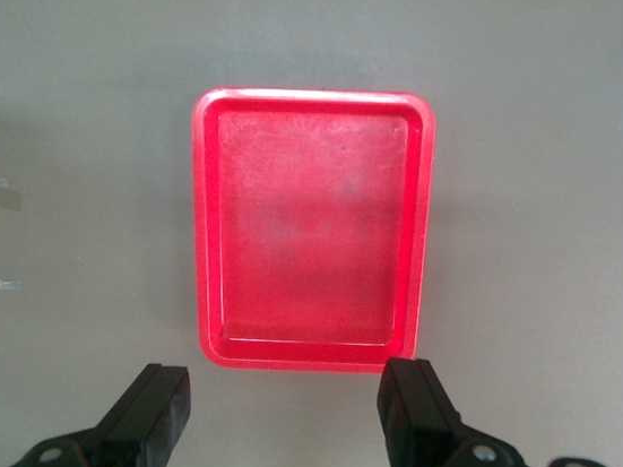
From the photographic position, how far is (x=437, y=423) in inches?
5.13

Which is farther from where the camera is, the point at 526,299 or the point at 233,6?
the point at 526,299

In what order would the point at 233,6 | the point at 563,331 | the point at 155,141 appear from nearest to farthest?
the point at 233,6 < the point at 155,141 < the point at 563,331

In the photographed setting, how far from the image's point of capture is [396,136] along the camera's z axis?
49.9 cm

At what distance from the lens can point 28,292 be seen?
22.16 inches

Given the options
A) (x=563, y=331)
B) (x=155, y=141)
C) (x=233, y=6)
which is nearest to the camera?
(x=233, y=6)

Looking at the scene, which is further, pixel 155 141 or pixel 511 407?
pixel 511 407

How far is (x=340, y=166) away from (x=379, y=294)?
6.51 inches

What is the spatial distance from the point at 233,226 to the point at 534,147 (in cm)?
36.4

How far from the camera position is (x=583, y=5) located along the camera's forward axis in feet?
1.51

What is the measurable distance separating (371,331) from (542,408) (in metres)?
0.26

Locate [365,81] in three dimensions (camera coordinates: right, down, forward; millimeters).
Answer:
(61, -170, 489)

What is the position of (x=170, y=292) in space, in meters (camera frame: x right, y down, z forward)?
(-0.179, 0.075, 0.556)

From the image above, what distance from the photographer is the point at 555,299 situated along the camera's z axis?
0.54 meters

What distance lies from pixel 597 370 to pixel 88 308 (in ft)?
2.18

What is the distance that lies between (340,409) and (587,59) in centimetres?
51.7

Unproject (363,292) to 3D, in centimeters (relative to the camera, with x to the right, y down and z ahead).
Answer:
(6.5, 7.3, 54.5)

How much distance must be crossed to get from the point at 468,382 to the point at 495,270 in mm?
156

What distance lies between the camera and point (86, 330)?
0.57 m

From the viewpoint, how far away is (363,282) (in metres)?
0.54

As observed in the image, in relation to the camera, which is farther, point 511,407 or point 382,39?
point 511,407

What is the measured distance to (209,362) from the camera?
0.58 metres

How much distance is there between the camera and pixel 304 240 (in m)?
0.53
